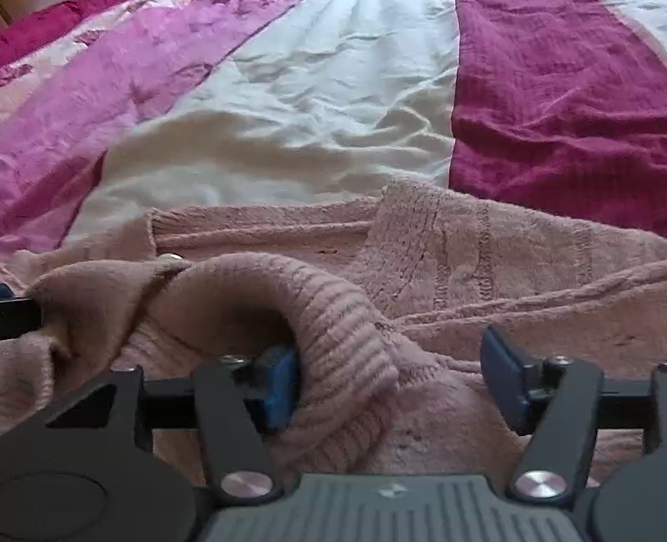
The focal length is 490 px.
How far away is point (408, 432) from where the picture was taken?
0.147 metres

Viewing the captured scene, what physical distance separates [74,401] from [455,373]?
0.392 feet

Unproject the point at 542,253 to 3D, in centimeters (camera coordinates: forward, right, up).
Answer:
(21.2, 9.4, 0.7)

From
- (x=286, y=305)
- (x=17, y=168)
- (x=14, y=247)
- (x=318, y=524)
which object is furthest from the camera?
(x=17, y=168)

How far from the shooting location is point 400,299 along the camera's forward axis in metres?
0.214

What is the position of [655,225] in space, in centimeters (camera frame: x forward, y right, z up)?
(20.8, 15.8, 2.0)

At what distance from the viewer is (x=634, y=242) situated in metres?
0.198

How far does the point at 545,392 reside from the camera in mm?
89

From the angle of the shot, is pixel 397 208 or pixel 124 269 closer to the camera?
pixel 124 269

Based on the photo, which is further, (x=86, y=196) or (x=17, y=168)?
(x=17, y=168)

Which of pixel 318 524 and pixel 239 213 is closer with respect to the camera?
pixel 318 524

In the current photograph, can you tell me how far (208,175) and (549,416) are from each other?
31.2cm

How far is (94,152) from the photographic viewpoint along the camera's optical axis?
41.3cm

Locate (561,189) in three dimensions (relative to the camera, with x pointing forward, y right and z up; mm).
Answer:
(242, 121, 42)

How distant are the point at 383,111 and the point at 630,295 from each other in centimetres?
23.8

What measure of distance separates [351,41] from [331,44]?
0.023 m

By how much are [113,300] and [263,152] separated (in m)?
0.188

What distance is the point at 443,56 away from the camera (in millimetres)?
402

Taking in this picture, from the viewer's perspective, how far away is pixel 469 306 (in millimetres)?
196

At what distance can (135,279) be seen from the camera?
0.181 meters

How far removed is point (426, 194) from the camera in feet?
0.825

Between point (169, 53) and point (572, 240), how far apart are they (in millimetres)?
668

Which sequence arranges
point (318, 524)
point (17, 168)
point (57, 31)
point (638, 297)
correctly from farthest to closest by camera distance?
point (57, 31) > point (17, 168) > point (638, 297) > point (318, 524)
